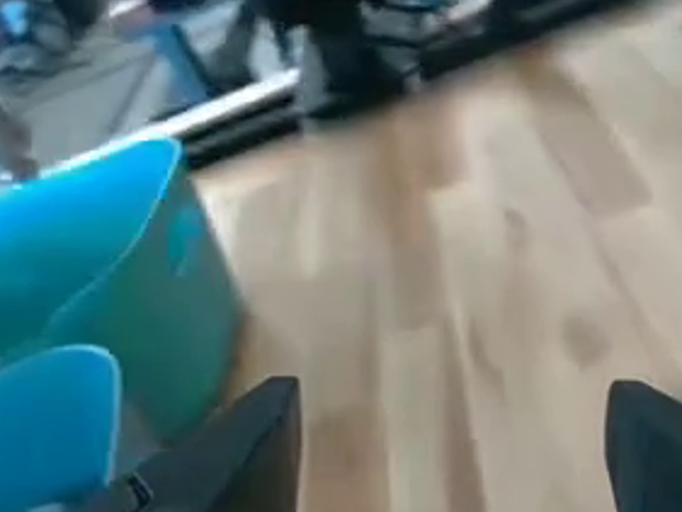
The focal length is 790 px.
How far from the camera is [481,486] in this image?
346mm

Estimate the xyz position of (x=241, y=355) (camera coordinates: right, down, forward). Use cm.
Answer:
(-6.4, 6.5, 51.2)

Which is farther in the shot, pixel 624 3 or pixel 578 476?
pixel 624 3

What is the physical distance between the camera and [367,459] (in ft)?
1.276

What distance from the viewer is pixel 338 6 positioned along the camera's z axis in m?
0.709

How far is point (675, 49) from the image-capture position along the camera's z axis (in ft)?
1.981

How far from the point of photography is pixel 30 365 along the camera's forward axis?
345 mm

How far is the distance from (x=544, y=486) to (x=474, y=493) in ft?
0.105

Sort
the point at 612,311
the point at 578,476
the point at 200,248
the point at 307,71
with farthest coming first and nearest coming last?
the point at 307,71 > the point at 200,248 > the point at 612,311 > the point at 578,476

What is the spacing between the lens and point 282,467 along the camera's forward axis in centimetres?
9.4

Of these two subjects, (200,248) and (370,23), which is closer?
(200,248)

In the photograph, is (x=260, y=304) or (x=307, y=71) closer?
(x=260, y=304)

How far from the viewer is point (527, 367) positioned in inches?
15.50

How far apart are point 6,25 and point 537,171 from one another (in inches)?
215.23

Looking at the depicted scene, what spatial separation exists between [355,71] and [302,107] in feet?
0.202

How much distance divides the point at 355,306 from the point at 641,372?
0.195 metres

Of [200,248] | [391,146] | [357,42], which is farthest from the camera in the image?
[357,42]

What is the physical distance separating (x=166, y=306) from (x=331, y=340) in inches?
4.15

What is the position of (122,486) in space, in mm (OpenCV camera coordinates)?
(-20, 22, 74)

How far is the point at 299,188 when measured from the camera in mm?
679

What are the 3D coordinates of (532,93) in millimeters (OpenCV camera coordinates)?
(159, -133, 647)

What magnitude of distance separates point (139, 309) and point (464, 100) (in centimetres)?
38.3

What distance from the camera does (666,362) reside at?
358 millimetres
